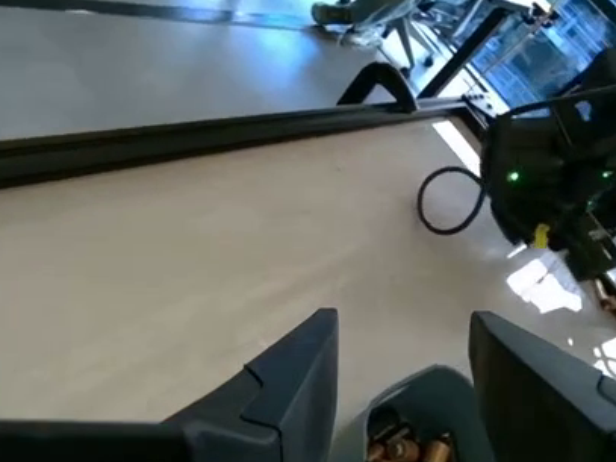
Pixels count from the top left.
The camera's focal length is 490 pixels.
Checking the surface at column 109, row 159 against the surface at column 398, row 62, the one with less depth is the surface at column 109, row 159.
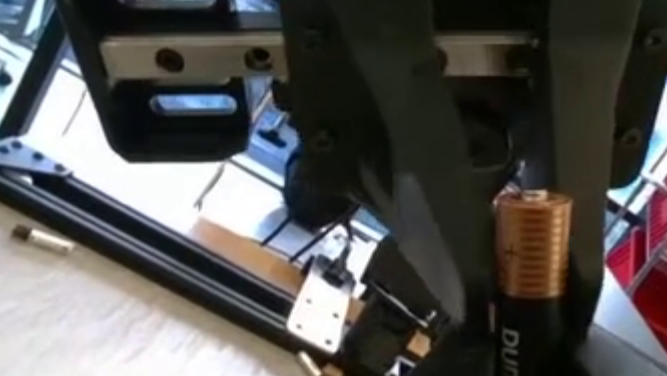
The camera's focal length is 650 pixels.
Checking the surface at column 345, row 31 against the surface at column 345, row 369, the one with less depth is the surface at column 345, row 31.
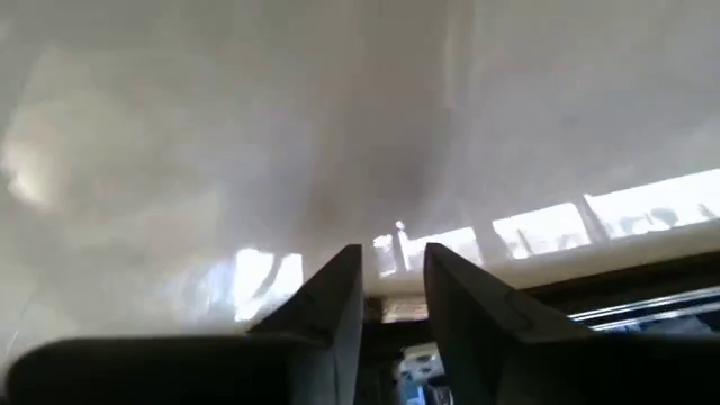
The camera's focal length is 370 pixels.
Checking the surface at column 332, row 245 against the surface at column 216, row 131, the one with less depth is the surface at column 216, row 131.
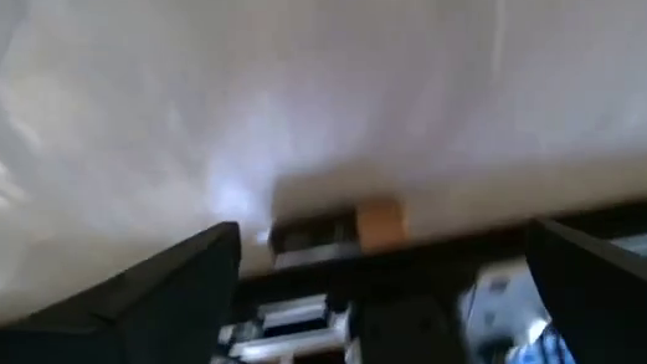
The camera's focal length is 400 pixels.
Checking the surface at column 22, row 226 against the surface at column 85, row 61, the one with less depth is the surface at column 85, row 61.
